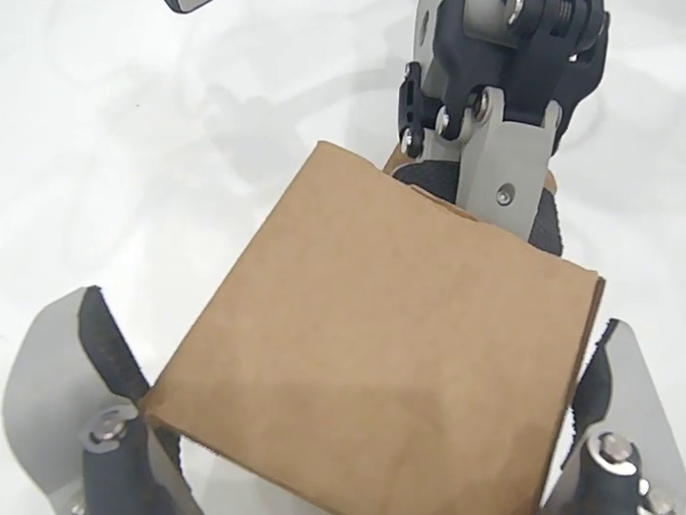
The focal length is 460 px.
Q1. How wide is the cardboard near (388, 355), for grasping purposes? Use inches.
A1. 3.2 inches

Q2. How far from the camera would you say the cardboard near (388, 355) is? Use inches.
A2. 4.0 inches

